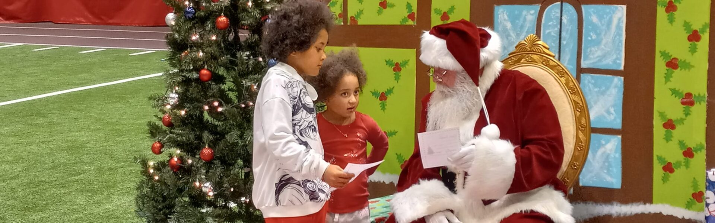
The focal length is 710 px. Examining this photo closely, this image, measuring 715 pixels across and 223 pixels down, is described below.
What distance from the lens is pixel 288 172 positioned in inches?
95.8

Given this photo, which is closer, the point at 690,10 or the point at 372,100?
the point at 690,10

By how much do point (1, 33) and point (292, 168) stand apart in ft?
52.0

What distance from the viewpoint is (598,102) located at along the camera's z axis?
3203 millimetres

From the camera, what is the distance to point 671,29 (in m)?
2.98

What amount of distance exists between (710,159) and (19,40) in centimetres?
1440

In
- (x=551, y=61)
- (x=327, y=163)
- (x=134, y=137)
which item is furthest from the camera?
(x=134, y=137)

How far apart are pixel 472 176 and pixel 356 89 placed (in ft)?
2.11

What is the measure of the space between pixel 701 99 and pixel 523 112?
87 cm

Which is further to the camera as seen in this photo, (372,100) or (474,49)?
(372,100)

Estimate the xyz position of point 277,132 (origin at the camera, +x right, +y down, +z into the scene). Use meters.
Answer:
(-0.26, 0.07, 2.34)

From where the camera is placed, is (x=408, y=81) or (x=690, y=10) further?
(x=408, y=81)

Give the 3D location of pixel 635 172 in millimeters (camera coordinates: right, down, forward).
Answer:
(1235, 271, 3170)

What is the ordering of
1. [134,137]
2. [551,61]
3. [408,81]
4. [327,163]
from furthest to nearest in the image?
[134,137] > [408,81] > [551,61] > [327,163]

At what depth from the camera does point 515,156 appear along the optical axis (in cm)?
255

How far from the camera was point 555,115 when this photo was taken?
2.62m

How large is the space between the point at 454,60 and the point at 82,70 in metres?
8.62

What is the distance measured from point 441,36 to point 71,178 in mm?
3211

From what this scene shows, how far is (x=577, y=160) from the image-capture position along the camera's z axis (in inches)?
113

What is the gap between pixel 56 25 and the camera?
16922 millimetres

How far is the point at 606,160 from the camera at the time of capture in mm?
3219

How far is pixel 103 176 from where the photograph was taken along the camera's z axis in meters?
4.88

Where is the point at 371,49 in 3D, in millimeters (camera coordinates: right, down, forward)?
(77, -332, 3838)
